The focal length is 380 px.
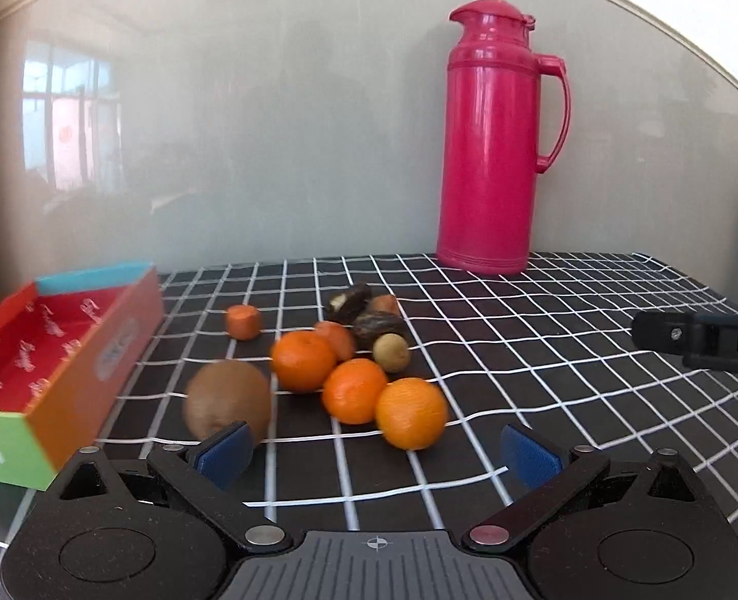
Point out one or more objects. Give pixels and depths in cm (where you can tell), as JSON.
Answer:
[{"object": "small yellowish-green round fruit", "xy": [390, 351], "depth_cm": 26.8}, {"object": "brown kiwi", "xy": [227, 402], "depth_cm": 17.6}, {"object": "open red-lined box", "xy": [45, 358]}, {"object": "checked tablecloth", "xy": [556, 337], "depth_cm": 32.8}, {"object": "small orange stub", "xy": [243, 321], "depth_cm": 30.9}]

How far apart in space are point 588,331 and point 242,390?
325 mm

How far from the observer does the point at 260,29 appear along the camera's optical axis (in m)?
0.425

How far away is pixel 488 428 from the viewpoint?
217 mm

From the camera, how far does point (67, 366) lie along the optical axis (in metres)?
0.167

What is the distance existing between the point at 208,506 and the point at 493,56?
50.5cm

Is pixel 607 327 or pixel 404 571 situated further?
pixel 607 327

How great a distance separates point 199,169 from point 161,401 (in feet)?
1.220

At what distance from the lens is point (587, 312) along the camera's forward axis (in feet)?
1.252

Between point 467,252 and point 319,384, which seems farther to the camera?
point 467,252

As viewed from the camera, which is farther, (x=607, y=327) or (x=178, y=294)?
(x=178, y=294)

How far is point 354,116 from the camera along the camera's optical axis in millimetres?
498

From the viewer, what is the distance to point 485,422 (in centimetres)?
22.3

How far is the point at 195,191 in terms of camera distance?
0.495 m

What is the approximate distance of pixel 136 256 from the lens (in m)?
0.508

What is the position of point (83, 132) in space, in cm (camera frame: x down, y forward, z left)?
(-26.5, 41.9, 43.1)

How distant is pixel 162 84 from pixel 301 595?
59.5cm

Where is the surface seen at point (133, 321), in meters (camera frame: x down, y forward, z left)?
(0.014, 0.271, 0.193)
